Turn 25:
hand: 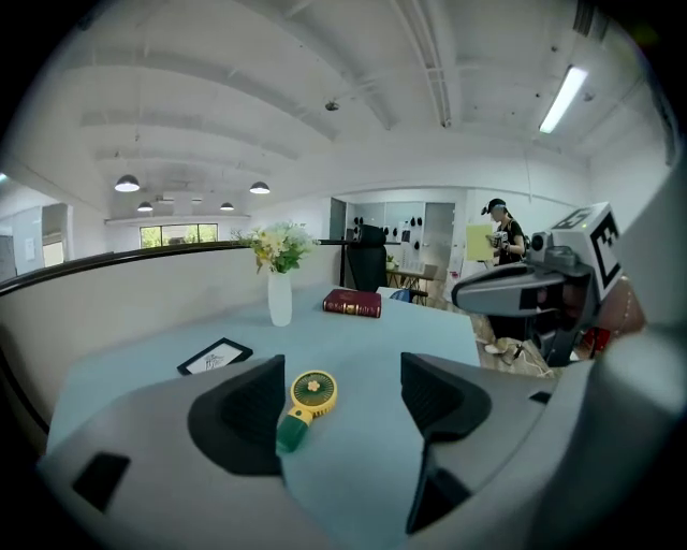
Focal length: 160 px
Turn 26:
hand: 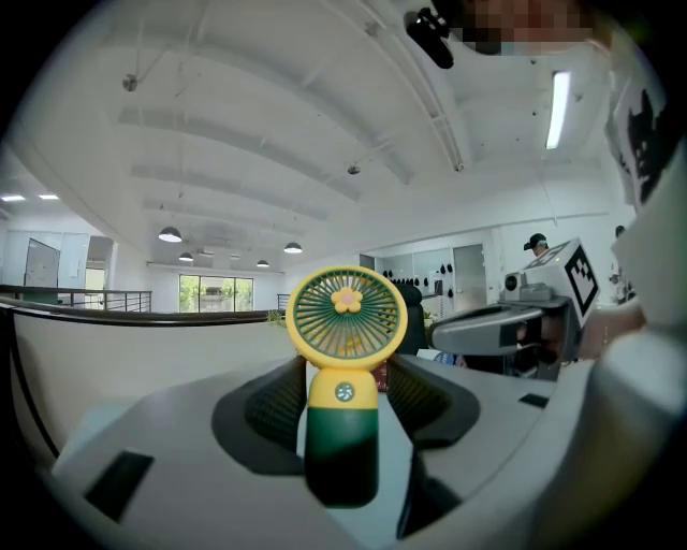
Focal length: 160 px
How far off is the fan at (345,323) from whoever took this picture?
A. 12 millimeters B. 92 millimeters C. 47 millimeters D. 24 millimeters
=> B. 92 millimeters
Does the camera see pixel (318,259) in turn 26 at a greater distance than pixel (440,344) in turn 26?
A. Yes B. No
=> A. Yes
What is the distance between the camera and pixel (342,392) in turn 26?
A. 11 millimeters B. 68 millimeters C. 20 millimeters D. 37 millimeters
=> B. 68 millimeters
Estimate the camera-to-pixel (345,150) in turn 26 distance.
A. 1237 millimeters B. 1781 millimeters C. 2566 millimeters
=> C. 2566 millimeters
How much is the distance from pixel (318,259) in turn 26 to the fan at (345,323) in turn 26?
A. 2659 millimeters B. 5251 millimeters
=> B. 5251 millimeters
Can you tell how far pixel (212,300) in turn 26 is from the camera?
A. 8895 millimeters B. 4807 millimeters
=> B. 4807 millimeters
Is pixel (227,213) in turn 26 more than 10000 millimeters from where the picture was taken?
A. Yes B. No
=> B. No
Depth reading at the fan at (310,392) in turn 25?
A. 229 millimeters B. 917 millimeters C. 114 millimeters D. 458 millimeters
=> A. 229 millimeters
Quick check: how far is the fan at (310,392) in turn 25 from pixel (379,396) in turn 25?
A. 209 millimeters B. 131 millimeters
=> B. 131 millimeters
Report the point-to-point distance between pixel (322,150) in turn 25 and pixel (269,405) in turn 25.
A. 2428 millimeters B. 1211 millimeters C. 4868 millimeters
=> C. 4868 millimeters
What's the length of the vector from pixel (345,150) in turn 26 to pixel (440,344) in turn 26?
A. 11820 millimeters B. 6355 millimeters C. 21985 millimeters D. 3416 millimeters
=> D. 3416 millimeters
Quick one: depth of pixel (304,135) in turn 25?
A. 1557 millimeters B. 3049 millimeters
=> B. 3049 millimeters
